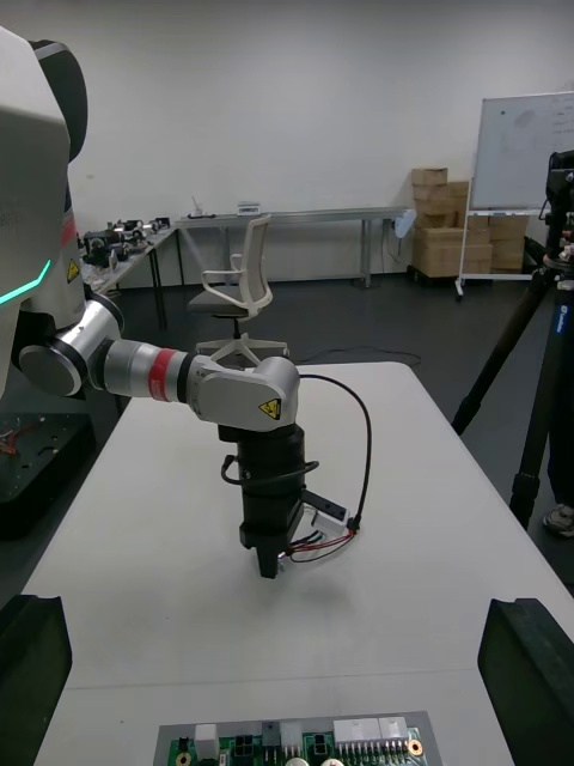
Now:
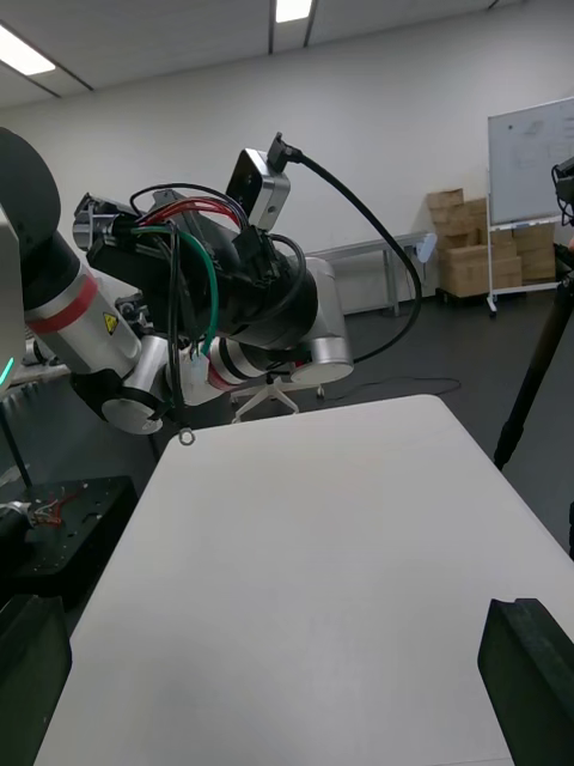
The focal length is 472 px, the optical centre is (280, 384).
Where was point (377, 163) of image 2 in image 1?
[368, 129]
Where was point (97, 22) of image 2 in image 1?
out of view
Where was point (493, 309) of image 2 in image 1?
[459, 293]
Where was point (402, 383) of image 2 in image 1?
[366, 353]
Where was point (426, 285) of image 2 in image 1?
[399, 261]
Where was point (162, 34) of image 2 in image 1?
out of view
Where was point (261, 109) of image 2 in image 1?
[257, 52]
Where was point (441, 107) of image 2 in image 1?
[439, 80]
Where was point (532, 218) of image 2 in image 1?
[509, 208]
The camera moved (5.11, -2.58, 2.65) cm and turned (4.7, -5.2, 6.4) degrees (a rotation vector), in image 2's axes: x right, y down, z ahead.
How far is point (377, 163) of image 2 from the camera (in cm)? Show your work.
In image 1: (368, 129)
Lens distortion: small
Without the rotation = (368, 129) rotated by (-4.7, 5.2, -6.4) degrees = (382, 163)
Shift in x = 382 − 377 = 5 px, too small to triangulate
Depth ≈ 484.4 cm
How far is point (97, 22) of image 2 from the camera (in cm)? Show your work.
In image 1: out of view, so can't triangulate
Depth ≈ 344.4 cm
